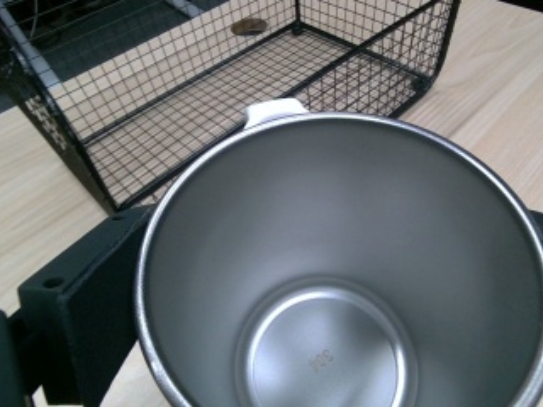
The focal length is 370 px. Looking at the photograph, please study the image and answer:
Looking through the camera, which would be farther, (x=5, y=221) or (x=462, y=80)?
(x=462, y=80)

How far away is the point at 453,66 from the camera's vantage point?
1.296ft

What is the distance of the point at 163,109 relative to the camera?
1.316ft

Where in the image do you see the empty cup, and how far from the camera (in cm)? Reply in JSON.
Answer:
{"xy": [345, 272], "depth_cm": 11.1}

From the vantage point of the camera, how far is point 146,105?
1.325 feet

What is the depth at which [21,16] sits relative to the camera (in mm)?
1870

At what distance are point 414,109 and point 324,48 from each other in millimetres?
148

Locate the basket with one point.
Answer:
(65, 128)

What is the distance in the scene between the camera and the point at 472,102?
355 mm

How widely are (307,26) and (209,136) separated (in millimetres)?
219

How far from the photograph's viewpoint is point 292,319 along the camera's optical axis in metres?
0.11

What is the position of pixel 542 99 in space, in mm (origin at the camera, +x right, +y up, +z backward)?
(271, 105, -347)

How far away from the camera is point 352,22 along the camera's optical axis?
46.4 centimetres

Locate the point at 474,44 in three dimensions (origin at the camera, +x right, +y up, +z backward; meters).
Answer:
(0.242, 0.189, -0.419)

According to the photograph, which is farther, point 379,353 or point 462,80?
point 462,80

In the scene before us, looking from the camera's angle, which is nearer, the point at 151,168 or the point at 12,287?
the point at 12,287

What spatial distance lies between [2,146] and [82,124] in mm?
79

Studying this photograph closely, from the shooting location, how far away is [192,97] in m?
0.41

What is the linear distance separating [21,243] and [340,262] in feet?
0.98
